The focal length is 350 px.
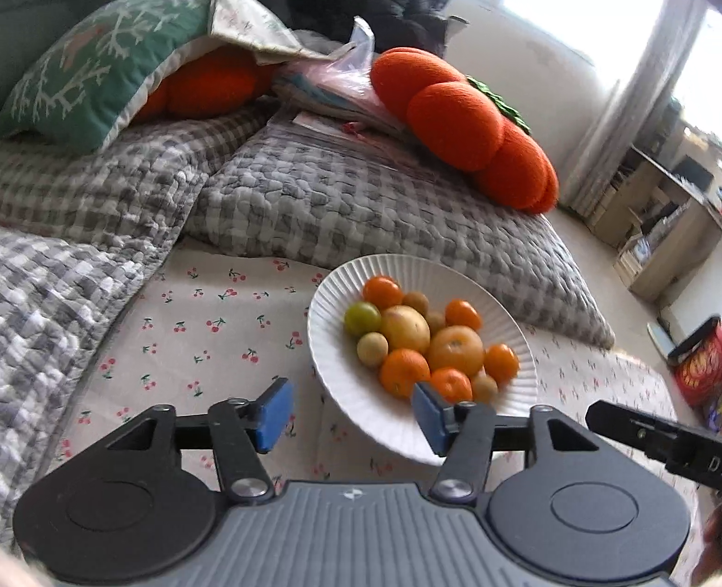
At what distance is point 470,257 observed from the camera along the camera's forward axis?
37.5 centimetres

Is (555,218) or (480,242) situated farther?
(555,218)

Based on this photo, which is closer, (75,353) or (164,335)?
(75,353)

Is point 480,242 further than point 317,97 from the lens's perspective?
No

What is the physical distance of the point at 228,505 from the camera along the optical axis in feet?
0.18

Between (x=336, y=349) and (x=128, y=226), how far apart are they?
0.23m

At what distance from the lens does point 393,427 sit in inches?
8.91

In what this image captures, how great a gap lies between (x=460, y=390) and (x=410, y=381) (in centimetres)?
3.9

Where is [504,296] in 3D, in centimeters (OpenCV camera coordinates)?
(17.0, 0.3, 38.5)

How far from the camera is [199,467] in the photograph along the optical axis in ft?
0.64

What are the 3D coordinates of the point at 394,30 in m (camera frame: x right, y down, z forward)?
(0.098, -0.734, 0.757)

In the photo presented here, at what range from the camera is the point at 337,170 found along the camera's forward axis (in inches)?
15.15

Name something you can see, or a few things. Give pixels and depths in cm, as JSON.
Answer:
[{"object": "plate", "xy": [337, 385], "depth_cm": 23.0}]

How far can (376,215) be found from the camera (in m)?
0.36

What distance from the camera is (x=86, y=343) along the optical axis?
19.2 centimetres

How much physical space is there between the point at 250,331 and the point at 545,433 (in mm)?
253

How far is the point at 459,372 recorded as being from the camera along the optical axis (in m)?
0.26

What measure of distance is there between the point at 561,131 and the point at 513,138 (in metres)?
2.06
